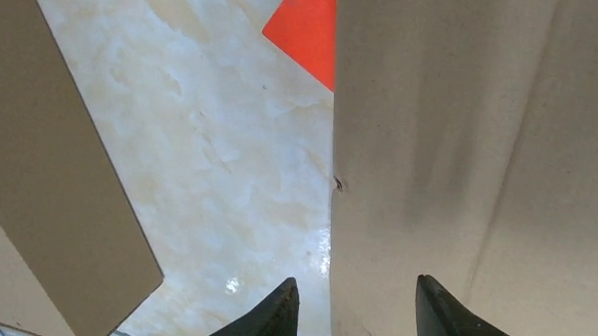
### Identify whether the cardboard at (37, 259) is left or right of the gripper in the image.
left

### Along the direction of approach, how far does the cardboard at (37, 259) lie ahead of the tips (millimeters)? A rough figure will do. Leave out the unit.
34

